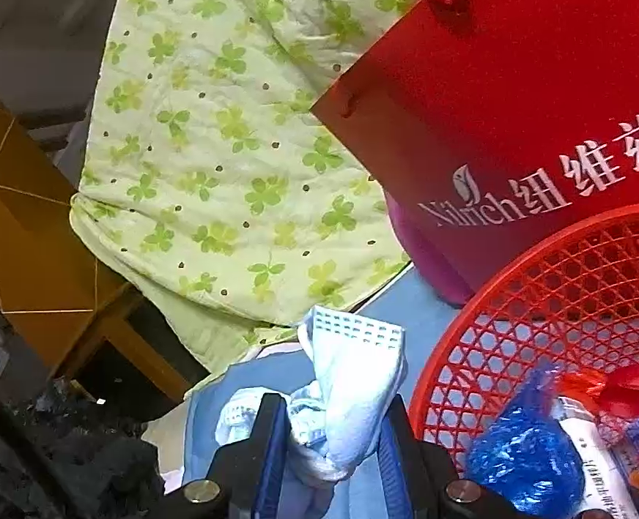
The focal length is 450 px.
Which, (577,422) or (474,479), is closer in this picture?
(474,479)

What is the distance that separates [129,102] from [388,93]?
1194 millimetres

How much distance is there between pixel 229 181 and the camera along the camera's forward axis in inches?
48.67

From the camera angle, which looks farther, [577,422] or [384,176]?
[384,176]

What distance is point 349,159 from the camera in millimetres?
1139

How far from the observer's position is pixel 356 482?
17.83 inches

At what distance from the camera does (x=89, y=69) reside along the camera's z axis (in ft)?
11.179

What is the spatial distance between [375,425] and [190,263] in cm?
121.8

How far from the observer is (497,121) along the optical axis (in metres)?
0.264

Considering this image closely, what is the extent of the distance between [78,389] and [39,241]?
1.718 feet

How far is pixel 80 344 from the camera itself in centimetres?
126.9

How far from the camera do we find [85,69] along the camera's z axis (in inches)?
131.57

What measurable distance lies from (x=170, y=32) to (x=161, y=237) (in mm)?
621

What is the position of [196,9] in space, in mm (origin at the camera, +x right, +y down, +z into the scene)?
(-352, -720, 1106)

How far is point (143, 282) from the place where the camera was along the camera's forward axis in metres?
1.361

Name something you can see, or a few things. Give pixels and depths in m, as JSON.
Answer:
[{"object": "light blue face mask", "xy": [352, 393], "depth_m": 0.110}, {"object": "basket", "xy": [554, 298], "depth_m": 0.299}]

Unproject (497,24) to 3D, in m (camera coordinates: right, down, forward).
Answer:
(0.101, -0.136, 0.218)

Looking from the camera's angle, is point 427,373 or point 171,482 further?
point 171,482
